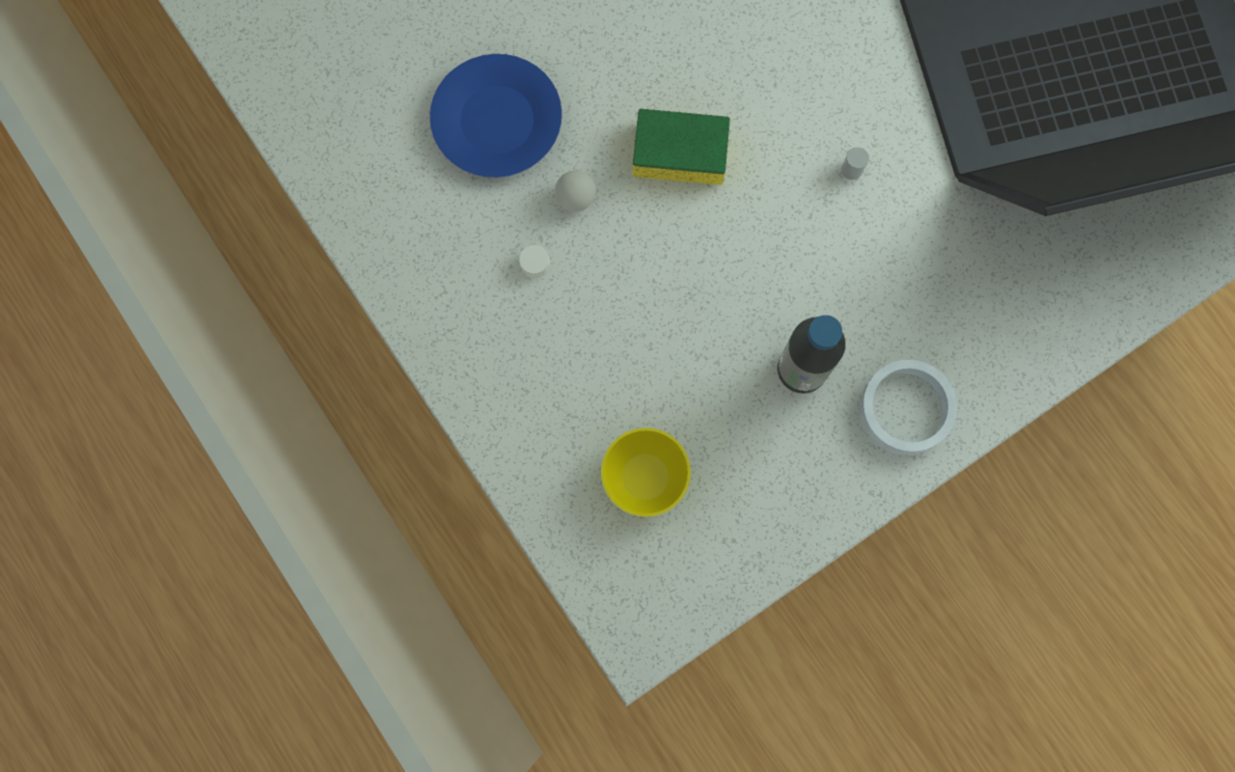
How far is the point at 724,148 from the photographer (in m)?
1.334

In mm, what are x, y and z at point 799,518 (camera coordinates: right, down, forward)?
(183, 133, 1291)

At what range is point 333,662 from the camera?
207.7 centimetres

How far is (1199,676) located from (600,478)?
127.9cm

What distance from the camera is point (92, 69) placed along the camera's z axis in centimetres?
211.8

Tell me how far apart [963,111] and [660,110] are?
0.325 m

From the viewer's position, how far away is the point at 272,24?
1406 millimetres

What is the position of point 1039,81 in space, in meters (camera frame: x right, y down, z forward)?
(0.452, -0.326, 1.373)

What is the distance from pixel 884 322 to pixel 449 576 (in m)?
1.022

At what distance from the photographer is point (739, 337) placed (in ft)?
4.364

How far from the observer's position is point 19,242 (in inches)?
87.69

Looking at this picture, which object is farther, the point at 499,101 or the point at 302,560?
the point at 499,101

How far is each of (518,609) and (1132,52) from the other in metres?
1.241

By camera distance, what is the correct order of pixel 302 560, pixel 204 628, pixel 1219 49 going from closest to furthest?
pixel 302 560
pixel 1219 49
pixel 204 628

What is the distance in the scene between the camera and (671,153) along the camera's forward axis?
1333 mm

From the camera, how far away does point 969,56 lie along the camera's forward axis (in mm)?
1380
